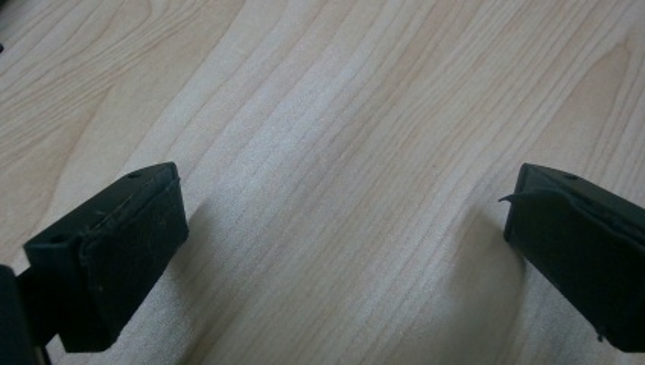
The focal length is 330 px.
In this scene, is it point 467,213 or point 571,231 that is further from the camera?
point 467,213

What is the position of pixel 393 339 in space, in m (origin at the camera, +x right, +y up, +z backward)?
(0.018, -0.041, -0.085)

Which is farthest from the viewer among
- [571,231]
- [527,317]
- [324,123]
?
[324,123]

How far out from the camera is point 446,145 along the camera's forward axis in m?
0.107

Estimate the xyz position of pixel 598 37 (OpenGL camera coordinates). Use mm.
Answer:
(106, 56, -126)

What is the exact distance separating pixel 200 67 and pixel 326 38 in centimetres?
4.8

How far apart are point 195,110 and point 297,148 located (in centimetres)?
3.8

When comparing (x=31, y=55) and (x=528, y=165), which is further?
(x=31, y=55)

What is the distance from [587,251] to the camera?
6.4 centimetres

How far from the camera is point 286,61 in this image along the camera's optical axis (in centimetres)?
12.0

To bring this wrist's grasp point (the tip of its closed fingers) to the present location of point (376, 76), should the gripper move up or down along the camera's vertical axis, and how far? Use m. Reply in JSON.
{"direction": "up", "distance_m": 0.040}

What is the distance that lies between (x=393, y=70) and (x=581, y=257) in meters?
0.081

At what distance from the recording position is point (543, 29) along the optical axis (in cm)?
12.7

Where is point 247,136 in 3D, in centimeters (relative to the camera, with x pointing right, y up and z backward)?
(-2.5, 1.5, -10.8)

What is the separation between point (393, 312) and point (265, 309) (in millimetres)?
34

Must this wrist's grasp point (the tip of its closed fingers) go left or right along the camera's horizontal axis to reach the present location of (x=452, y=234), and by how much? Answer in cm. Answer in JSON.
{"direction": "right", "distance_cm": 2.8}

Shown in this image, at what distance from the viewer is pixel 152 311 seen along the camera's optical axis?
87 mm

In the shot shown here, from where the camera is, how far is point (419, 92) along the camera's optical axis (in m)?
0.115

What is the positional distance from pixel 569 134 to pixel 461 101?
0.121ft

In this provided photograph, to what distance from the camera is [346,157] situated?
10.5 centimetres

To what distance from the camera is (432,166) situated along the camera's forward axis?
105 millimetres

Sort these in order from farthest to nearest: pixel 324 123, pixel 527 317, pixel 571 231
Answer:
1. pixel 324 123
2. pixel 527 317
3. pixel 571 231

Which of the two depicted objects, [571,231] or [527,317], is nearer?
[571,231]

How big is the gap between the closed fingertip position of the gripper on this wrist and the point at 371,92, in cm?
3.5

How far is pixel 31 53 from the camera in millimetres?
121

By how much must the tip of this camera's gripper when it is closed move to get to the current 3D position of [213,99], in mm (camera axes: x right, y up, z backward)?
(-47, 31, -2)

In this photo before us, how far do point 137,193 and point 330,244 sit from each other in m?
0.051
